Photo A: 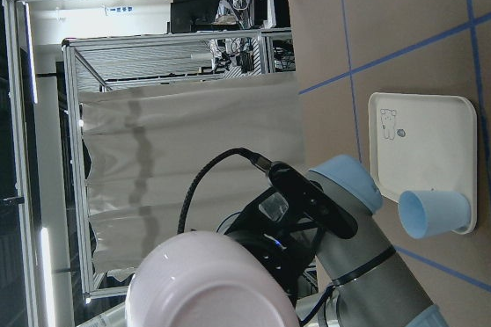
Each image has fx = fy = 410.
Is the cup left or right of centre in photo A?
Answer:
right
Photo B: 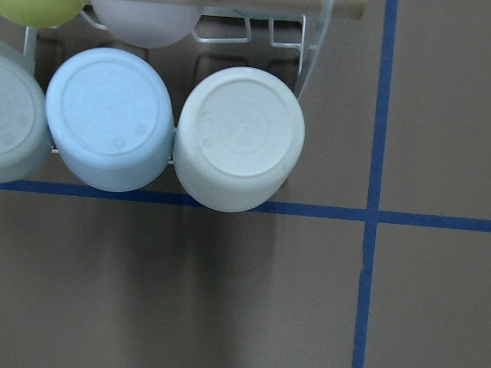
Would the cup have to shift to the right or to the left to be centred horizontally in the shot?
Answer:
right
